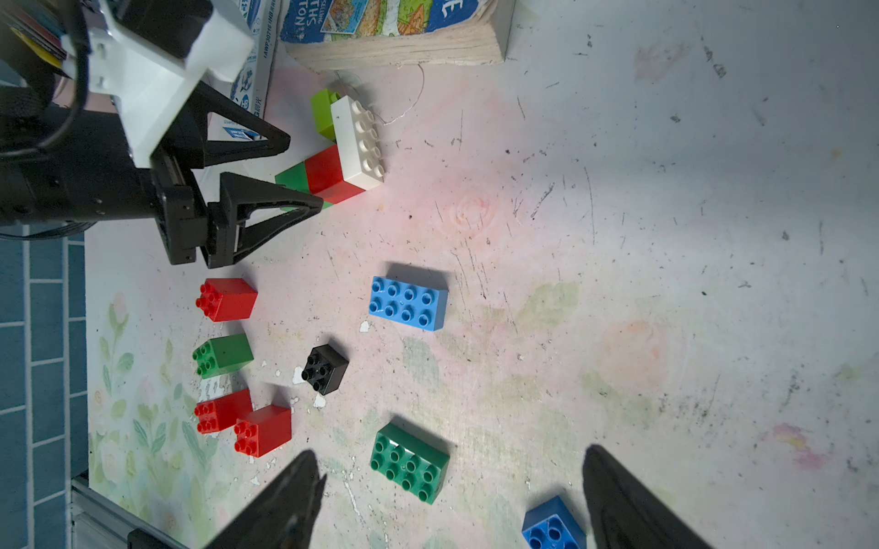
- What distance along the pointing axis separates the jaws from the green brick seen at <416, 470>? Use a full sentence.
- The remaining forward travel before the fingers are even with the green brick seen at <416, 470> is 102 mm.
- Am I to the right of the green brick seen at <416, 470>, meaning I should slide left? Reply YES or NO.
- YES
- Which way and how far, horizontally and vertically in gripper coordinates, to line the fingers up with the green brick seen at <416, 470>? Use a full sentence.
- In the gripper's own frame, pointing the fingers straight at the green brick seen at <416, 470> calls for a shift of 24 mm to the left and 154 mm down.
